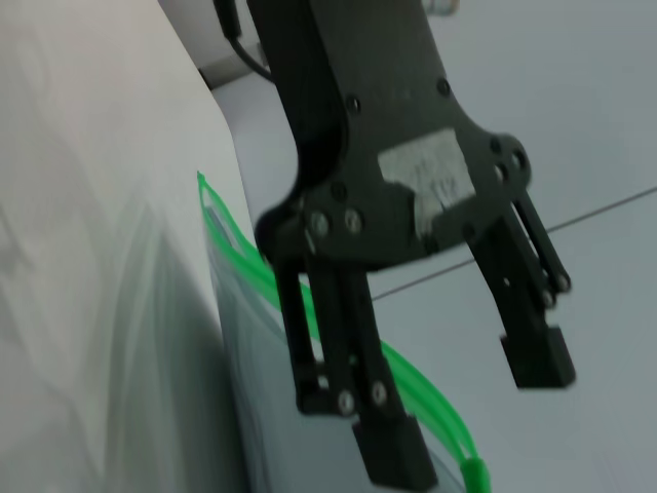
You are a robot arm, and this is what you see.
Query: Tell me which of the point at 503,75 and the point at 430,307 is more distant from the lens. Format: JSON
Result: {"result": "point at 503,75"}
Query: Which object, the point at 506,459 or the point at 593,97, has more distance to the camera? Format: JSON
Result: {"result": "point at 593,97"}
Query: Would you say the point at 604,106 sits under 130 cm away from the camera? Format: JSON
Result: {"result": true}
Query: Not the pixel distance, the real one: how far is the point at 445,30 from the point at 506,459? Answer in centimeters. Format: JSON
Result: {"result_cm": 47.9}
